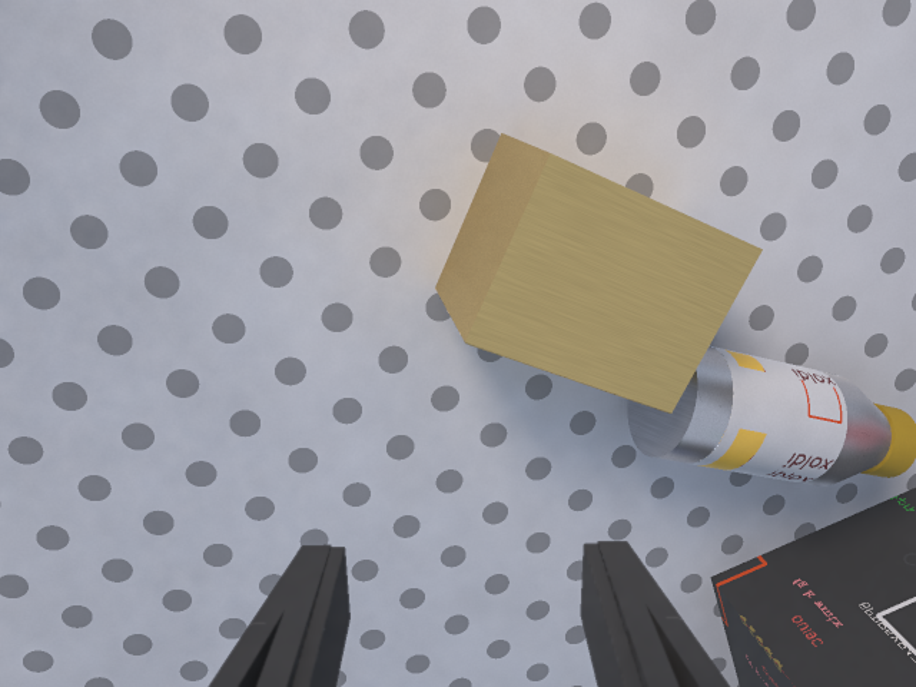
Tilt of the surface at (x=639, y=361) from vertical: 90 deg
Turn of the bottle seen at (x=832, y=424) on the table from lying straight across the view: 16 deg
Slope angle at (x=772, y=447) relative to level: 6 deg
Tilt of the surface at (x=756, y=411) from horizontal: 24 deg
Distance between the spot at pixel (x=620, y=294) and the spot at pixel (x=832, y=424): 0.113 meters
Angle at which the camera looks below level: 65 deg
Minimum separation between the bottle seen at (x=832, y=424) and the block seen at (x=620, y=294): 0.013 meters
